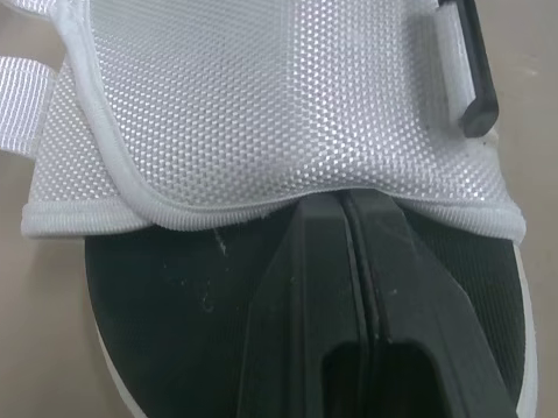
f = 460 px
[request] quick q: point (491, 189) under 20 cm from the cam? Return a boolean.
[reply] true
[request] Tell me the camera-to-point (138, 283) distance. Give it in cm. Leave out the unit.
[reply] 10.4
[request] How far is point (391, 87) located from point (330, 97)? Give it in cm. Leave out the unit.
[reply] 1.4
